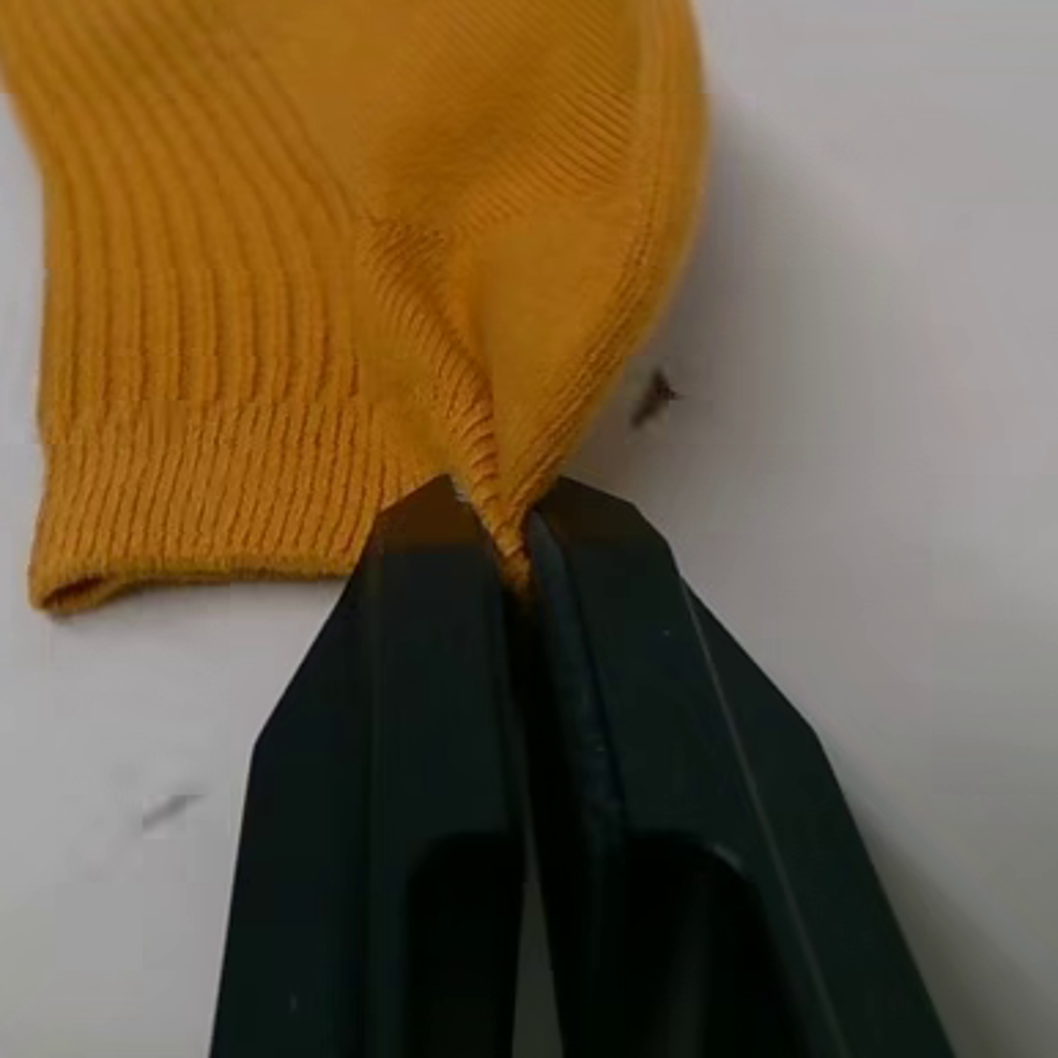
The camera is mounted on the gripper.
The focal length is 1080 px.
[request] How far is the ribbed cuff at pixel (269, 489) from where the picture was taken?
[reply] about 11 cm
